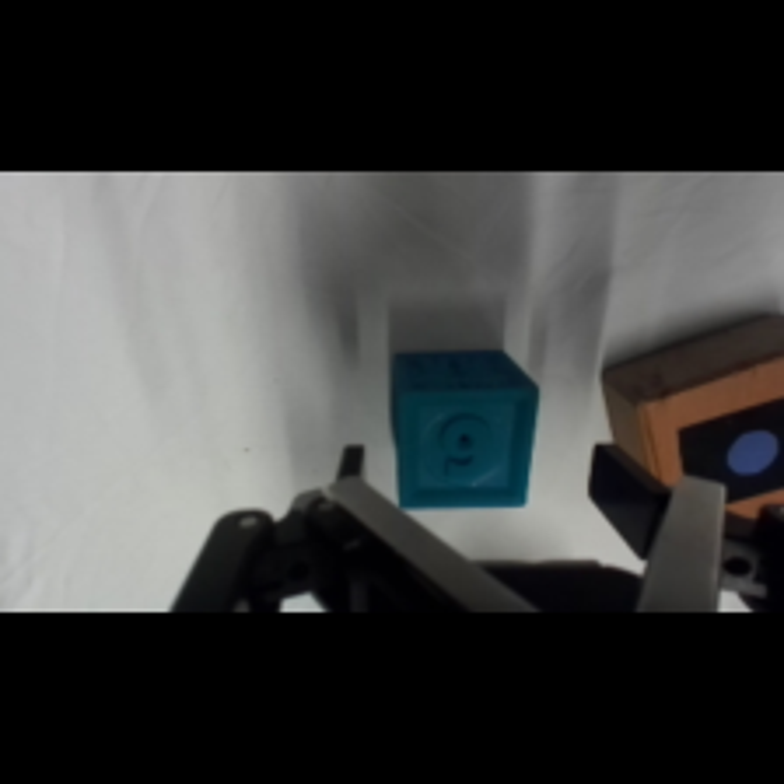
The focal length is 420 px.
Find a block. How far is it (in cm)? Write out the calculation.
Position in the image: (463, 421)
Opposite edges: (397, 432), (533, 427)
Apparent size = √((533 - 397)² + (432 - 427)²) = 136 px
Physical size ≈ 5.6 cm
Depth = focal length · physical size / apparent size = 420 · 5.6 / 136 = 17.3 cm
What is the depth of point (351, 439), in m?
0.227
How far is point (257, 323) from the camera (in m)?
0.205
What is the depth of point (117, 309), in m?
0.202
